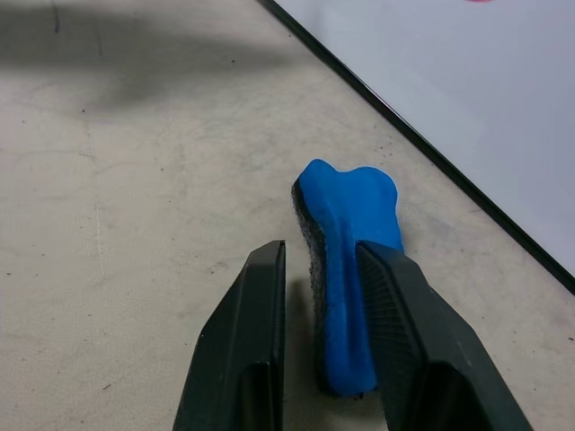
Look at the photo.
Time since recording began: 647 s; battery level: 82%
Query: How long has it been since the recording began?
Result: It has been 647 seconds since the recording began.
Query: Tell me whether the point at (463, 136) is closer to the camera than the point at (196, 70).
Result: yes
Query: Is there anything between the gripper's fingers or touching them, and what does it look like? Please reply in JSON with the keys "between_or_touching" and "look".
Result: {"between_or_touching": true, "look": "a blue object with a dark, fuzzy underside"}
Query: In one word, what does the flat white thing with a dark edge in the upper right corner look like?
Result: Whiteboard
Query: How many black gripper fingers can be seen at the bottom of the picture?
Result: There are two black gripper fingers.
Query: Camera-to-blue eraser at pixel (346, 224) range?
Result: 11.1 cm
